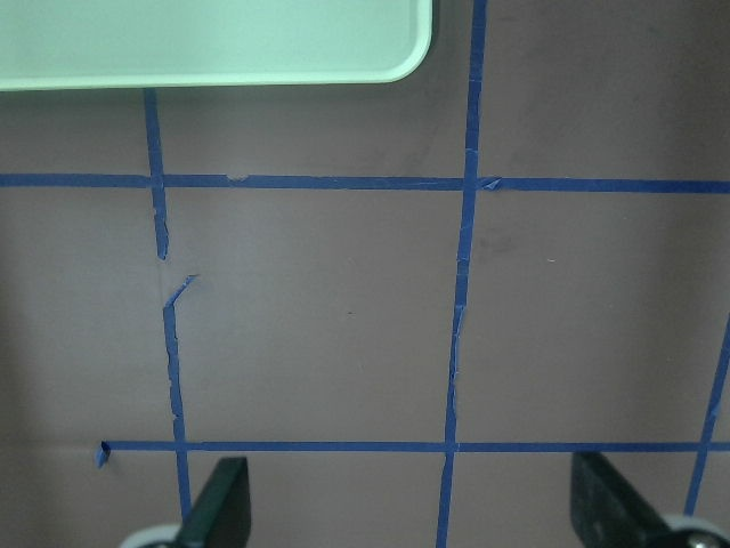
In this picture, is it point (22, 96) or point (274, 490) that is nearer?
point (22, 96)

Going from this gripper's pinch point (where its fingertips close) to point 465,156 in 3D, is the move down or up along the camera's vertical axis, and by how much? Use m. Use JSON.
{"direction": "up", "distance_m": 0.149}

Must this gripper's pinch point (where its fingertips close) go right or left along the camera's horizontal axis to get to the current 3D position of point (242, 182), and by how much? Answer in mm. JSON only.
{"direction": "left", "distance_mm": 109}

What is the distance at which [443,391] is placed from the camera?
0.47 m

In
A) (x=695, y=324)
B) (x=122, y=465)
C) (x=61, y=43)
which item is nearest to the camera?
(x=61, y=43)

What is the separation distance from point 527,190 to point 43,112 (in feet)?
1.22

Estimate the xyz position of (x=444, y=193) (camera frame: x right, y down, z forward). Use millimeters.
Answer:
(61, -65, 416)

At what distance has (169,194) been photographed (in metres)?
0.41

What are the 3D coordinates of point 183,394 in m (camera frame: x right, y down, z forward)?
(-0.160, 0.104, 0.462)

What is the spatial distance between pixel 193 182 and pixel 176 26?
110 mm

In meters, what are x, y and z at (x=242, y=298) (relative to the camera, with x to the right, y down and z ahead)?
(-0.103, 0.019, 0.438)

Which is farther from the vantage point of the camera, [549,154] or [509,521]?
[509,521]

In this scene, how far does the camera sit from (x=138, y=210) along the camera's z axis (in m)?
0.42

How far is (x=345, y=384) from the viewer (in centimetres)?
46.2

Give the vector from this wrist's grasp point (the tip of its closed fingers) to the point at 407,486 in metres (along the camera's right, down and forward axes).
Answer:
(0.026, 0.139, 0.333)

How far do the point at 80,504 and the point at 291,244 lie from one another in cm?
32.3

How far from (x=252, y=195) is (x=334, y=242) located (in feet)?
0.24

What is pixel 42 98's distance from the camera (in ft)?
1.28

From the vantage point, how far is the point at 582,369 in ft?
1.52

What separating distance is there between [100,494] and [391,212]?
375mm

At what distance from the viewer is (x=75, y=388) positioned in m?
0.46

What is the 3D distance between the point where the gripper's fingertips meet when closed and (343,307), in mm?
285

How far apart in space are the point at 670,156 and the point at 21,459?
0.61 m

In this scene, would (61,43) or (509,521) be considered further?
(509,521)

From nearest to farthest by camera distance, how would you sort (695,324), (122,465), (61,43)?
(61,43) < (695,324) < (122,465)

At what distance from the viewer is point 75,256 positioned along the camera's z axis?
16.76 inches

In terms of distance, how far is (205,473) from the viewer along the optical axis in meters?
0.49
